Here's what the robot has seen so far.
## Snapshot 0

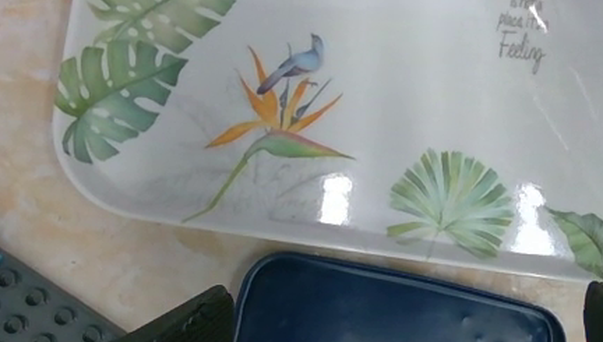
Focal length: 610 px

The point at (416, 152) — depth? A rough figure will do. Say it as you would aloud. Thirty-three centimetres
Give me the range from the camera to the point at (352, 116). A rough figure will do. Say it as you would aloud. Thirty-three centimetres
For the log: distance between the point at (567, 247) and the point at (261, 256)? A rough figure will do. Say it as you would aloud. Eighteen centimetres
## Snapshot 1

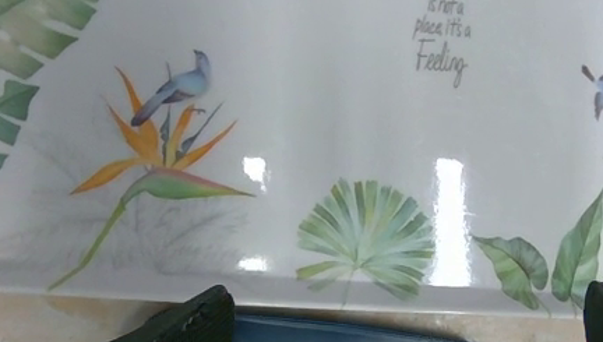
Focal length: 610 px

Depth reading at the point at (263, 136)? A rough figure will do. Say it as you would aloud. Thirty centimetres
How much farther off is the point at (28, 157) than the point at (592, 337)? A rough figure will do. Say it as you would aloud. Fifteen centimetres
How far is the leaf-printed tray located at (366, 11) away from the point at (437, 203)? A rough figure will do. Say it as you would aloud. Ten centimetres
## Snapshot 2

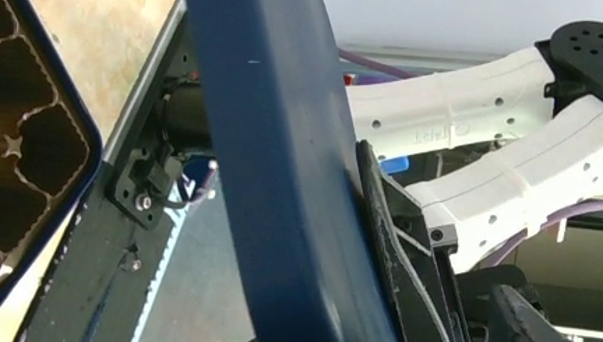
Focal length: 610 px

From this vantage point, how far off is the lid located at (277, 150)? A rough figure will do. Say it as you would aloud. Nine centimetres
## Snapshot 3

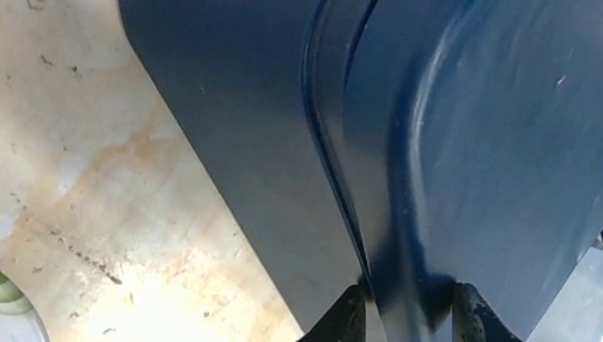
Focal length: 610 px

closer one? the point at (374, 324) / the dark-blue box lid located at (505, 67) The dark-blue box lid located at (505, 67)
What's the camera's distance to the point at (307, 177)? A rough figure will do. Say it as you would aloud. Twelve centimetres
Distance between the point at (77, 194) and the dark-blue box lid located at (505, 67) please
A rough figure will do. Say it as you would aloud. Nine centimetres
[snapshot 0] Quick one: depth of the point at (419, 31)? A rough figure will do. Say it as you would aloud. Thirty-four centimetres
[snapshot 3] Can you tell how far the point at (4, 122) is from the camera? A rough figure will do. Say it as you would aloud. Thirteen centimetres
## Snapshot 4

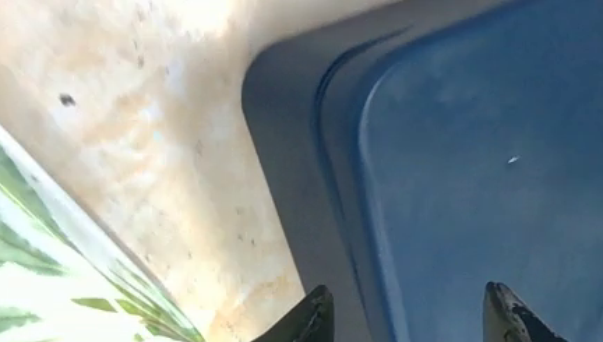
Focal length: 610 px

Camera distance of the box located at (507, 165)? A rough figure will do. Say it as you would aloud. Twenty centimetres
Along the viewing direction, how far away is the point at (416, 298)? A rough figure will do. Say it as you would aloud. Twenty centimetres
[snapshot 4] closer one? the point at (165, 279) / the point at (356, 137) The point at (356, 137)
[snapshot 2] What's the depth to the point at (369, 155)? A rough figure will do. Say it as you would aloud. Twenty-two centimetres
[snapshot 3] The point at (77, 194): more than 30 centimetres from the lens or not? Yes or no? No
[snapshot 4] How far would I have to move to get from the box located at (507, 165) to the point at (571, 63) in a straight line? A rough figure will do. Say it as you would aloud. Five centimetres
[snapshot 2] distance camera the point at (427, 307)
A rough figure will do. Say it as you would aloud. Twenty-four centimetres
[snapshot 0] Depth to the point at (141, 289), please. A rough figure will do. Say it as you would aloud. Thirty-three centimetres
